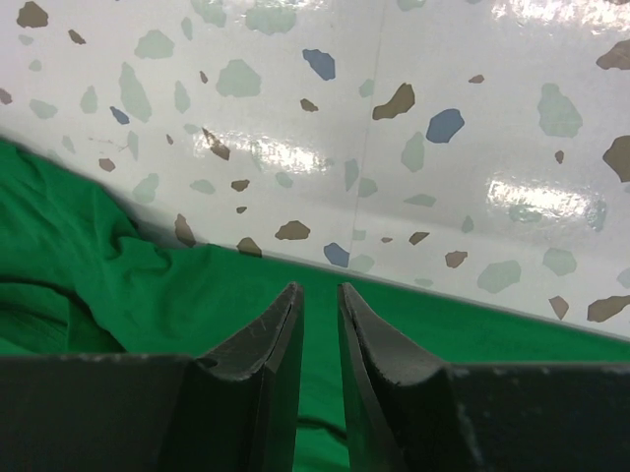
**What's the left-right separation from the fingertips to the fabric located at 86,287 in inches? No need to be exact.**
6 inches left

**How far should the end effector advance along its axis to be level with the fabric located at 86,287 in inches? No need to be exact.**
About 2 inches

